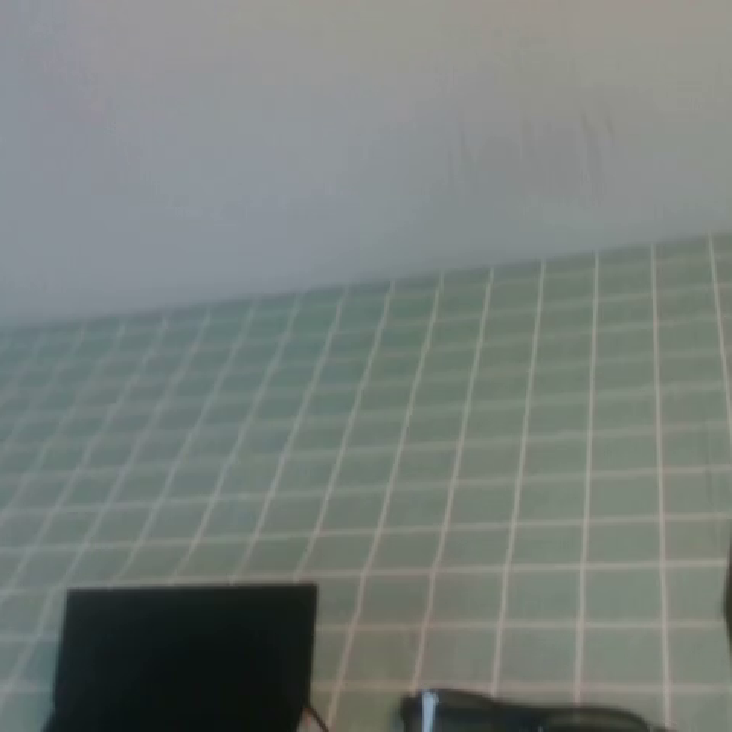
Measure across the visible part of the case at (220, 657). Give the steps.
Actual size ≈ 16.7 cm
Edges: (57, 657), (313, 657)
Size in pixels = 313 − 57 = 256 px
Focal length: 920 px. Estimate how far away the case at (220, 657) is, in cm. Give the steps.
Distance from the camera = focal length × actual size / size in pixels = 920 × 16.7 / 256 = 60.0 cm
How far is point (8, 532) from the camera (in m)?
0.799
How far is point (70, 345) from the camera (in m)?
1.030
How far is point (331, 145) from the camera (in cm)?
83.8
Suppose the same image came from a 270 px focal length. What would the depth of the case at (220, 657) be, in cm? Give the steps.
Distance from the camera = focal length × actual size / size in pixels = 270 × 16.7 / 256 = 17.6 cm
